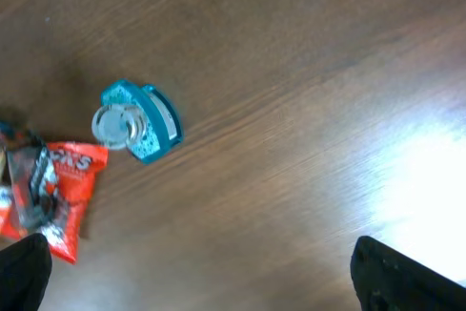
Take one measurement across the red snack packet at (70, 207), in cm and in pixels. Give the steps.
Real span ≈ 15.3 cm
Endpoints: (65, 260), (78, 143)
Span in the image = √((78 - 65)² + (260 - 143)²) = 118 px
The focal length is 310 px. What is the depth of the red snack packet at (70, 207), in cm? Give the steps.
Distance from the camera = focal length · real span / span in the image = 310 · 15.3 / 118 = 40.2 cm
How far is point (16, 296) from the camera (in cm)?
8.1
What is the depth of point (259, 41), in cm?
36.7
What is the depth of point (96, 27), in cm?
38.3
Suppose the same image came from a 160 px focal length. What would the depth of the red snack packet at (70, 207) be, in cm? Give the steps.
Distance from the camera = focal length · real span / span in the image = 160 · 15.3 / 118 = 20.7 cm
